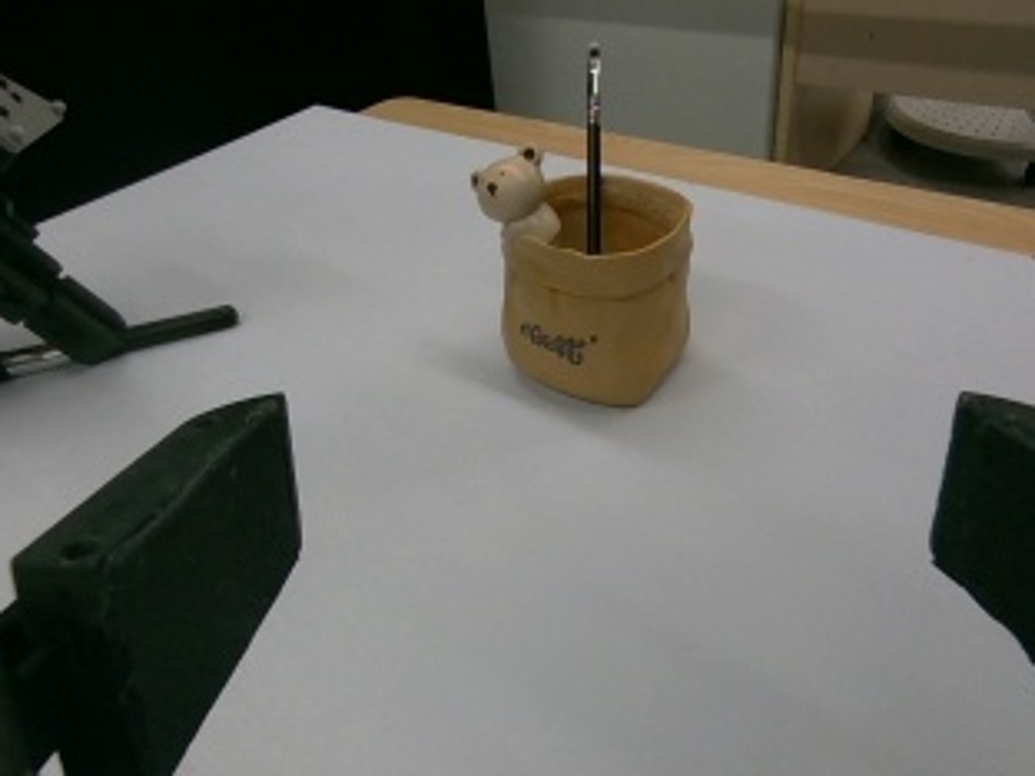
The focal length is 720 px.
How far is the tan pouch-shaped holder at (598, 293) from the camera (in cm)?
30.1
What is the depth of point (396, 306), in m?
0.399
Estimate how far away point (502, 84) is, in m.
1.771
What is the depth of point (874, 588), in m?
0.234
